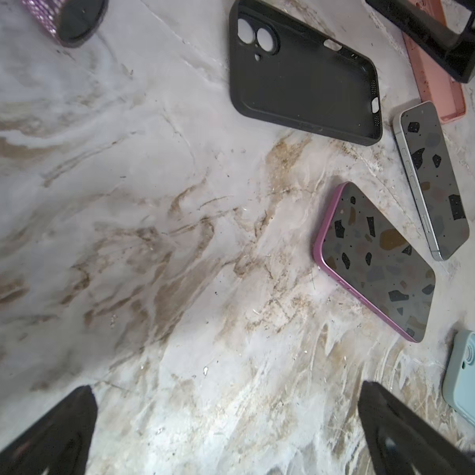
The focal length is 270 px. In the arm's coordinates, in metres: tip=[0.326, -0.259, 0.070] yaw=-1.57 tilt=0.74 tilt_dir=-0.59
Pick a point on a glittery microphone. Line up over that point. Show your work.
Glittery microphone: pixel (69, 18)
Where the gripper would land: (175, 361)
Error right in the image ≈ -0.059 m
Error up in the image ≈ 0.152 m
Image right, in the arm's axes = (cos(yaw), sin(yaw)) = (cos(-1.57), sin(-1.57)) = (0.001, -1.000)
Image up, in the arm's axes = (-sin(yaw), cos(yaw)) = (1.000, 0.001)
Move = error right × image right + error up × image up = -0.059 × (0.001, -1.000) + 0.152 × (1.000, 0.001) = (0.152, 0.059) m
New position = tip + move = (0.326, -0.259) + (0.152, 0.059) = (0.478, -0.200) m
Length of the move = √(0.152² + 0.059²) = 0.163 m
Lined up before moving (within 0.02 m)? 0.163 ≥ 0.02, so no
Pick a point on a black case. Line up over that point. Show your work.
Black case: pixel (309, 88)
Where the gripper would land: (175, 361)
Error right in the image ≈ 0.103 m
Error up in the image ≈ 0.186 m
Image right, in the arm's axes = (cos(yaw), sin(yaw)) = (cos(-1.57), sin(-1.57)) = (0.001, -1.000)
Image up, in the arm's axes = (-sin(yaw), cos(yaw)) = (1.000, 0.001)
Move = error right × image right + error up × image up = 0.103 × (0.001, -1.000) + 0.186 × (1.000, 0.001) = (0.186, -0.103) m
New position = tip + move = (0.326, -0.259) + (0.186, -0.103) = (0.512, -0.362) m
Length of the move = √(0.186² + (-0.103)²) = 0.213 m
Lined up before moving (within 0.02 m)? 0.213 ≥ 0.02, so no
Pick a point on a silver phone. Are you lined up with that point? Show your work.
Silver phone: pixel (420, 139)
Where the gripper would land: (175, 361)
Error right in the image ≈ 0.240 m
Error up in the image ≈ 0.174 m
Image right, in the arm's axes = (cos(yaw), sin(yaw)) = (cos(-1.57), sin(-1.57)) = (0.001, -1.000)
Image up, in the arm's axes = (-sin(yaw), cos(yaw)) = (1.000, 0.001)
Move = error right × image right + error up × image up = 0.240 × (0.001, -1.000) + 0.174 × (1.000, 0.001) = (0.174, -0.240) m
New position = tip + move = (0.326, -0.259) + (0.174, -0.240) = (0.500, -0.499) m
Length of the move = √(0.174² + (-0.240)²) = 0.296 m
Lined up (within 0.02 m)? 0.296 ≥ 0.02, so no
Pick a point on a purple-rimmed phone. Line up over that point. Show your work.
Purple-rimmed phone: pixel (361, 251)
Where the gripper would land: (175, 361)
Error right in the image ≈ 0.147 m
Error up in the image ≈ 0.065 m
Image right, in the arm's axes = (cos(yaw), sin(yaw)) = (cos(-1.57), sin(-1.57)) = (0.001, -1.000)
Image up, in the arm's axes = (-sin(yaw), cos(yaw)) = (1.000, 0.001)
Move = error right × image right + error up × image up = 0.147 × (0.001, -1.000) + 0.065 × (1.000, 0.001) = (0.065, -0.147) m
New position = tip + move = (0.326, -0.259) + (0.065, -0.147) = (0.391, -0.406) m
Length of the move = √(0.065² + (-0.147)²) = 0.161 m
Lined up before moving (within 0.02 m)? 0.161 ≥ 0.02, so no
